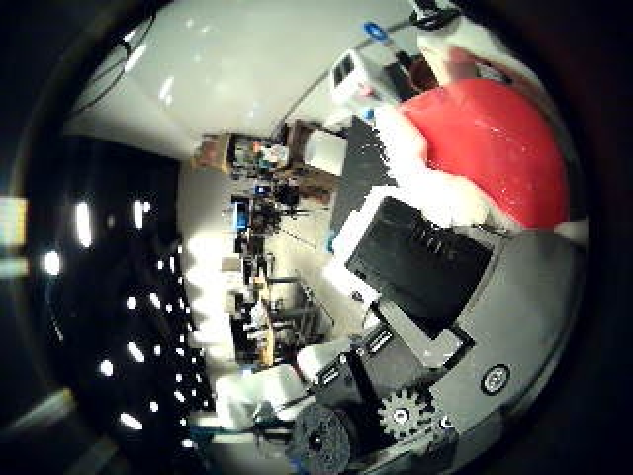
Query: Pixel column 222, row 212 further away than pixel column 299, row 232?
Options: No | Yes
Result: Yes
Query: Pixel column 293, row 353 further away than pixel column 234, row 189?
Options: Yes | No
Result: No
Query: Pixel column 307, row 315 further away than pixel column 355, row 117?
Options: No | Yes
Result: Yes
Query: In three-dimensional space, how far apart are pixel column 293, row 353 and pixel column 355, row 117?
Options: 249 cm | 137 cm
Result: 249 cm
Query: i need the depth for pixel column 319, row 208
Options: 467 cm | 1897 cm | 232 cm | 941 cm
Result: 232 cm
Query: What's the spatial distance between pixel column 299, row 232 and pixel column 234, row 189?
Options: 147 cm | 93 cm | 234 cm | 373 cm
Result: 373 cm
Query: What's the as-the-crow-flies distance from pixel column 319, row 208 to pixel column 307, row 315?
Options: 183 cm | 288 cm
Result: 183 cm
